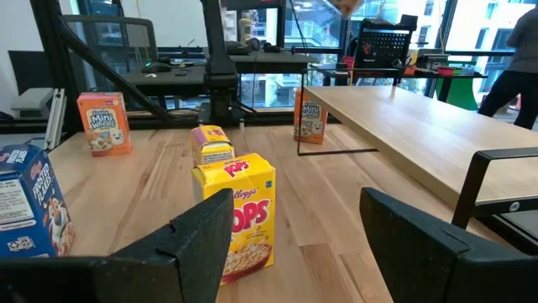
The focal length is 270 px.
the orange cereal box at (102, 105) max extent - 0.13 m
measured depth of the blue cereal box at (36, 225) - 0.26 m
3D dist the blue cereal box at (36, 225) to the yellow cereal box at (244, 173) - 0.21 m
